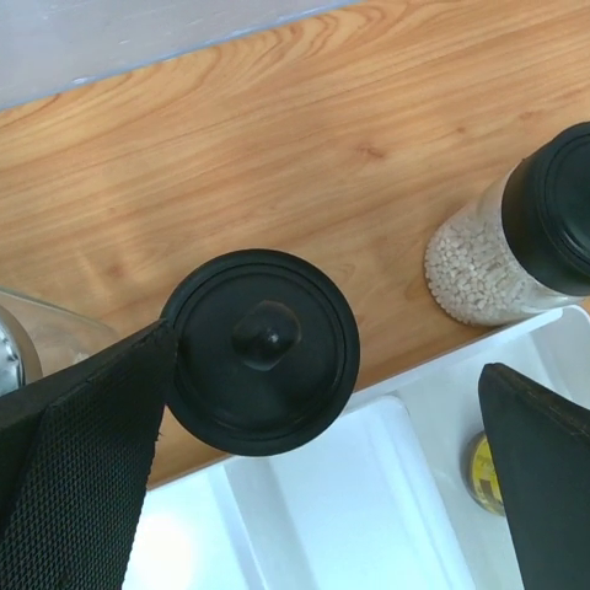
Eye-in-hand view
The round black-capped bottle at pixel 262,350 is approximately 2.1 inches in width.
